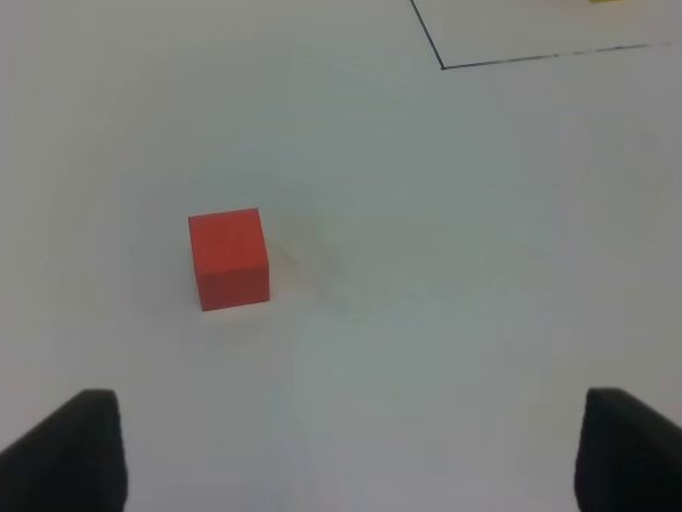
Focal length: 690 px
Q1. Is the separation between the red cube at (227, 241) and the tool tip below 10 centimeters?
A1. no

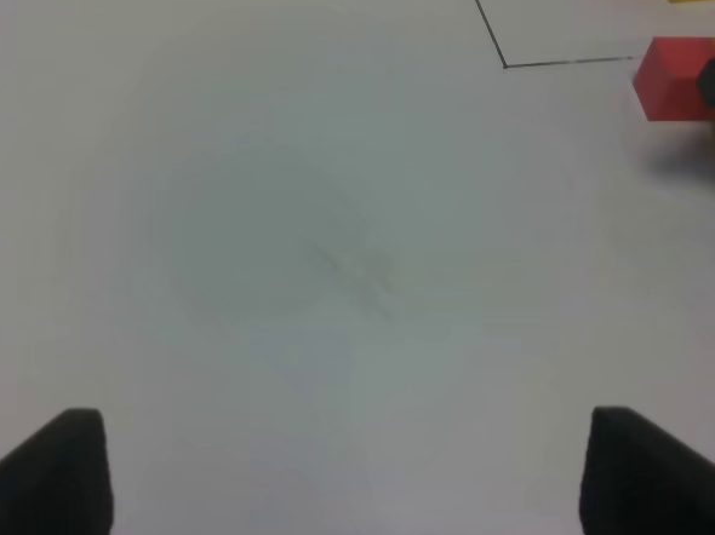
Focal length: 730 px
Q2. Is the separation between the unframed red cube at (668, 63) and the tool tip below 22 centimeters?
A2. no

